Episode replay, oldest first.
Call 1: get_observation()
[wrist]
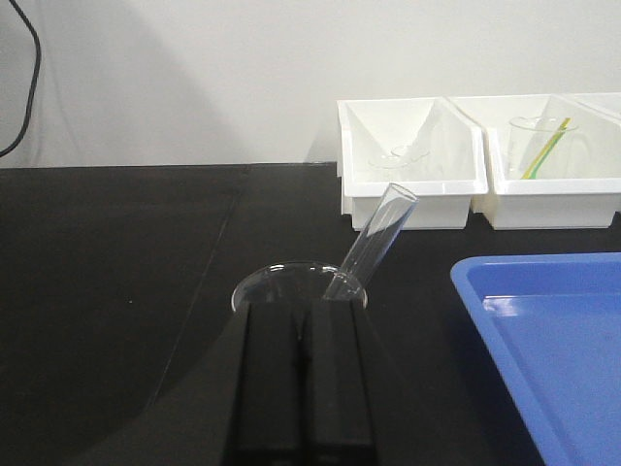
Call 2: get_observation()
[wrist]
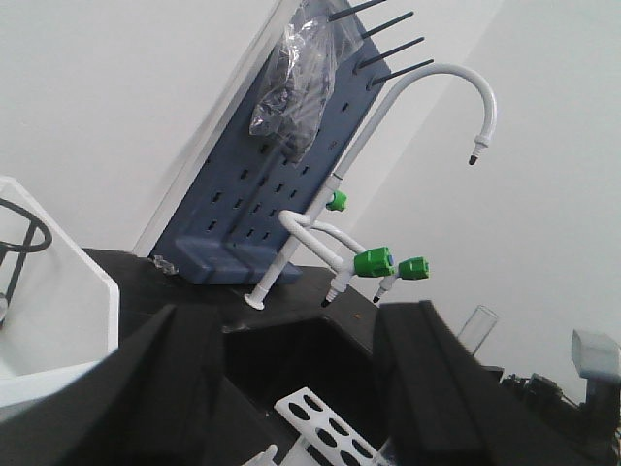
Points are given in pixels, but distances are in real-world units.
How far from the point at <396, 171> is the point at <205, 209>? That's roughly 794 millimeters.
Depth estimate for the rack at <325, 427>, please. I'd say 445 millimeters.
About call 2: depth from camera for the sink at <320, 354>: 1049 millimeters, roughly.
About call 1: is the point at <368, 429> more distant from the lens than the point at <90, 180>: No.
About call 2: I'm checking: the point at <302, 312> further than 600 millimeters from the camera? Yes.
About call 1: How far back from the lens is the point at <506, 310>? About 407 millimeters.
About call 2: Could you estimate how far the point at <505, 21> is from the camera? I'd say 1346 millimeters.
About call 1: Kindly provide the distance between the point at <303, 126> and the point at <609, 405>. They're about 573 millimeters apart.
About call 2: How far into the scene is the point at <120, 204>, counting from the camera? I'd estimate 710 millimeters.
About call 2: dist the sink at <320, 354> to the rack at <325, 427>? Somewhere around 615 millimeters.
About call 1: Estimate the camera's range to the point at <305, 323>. That's 101 millimeters.
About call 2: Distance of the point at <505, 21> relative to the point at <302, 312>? About 999 millimeters.
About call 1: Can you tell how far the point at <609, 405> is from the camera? Approximately 310 millimeters.
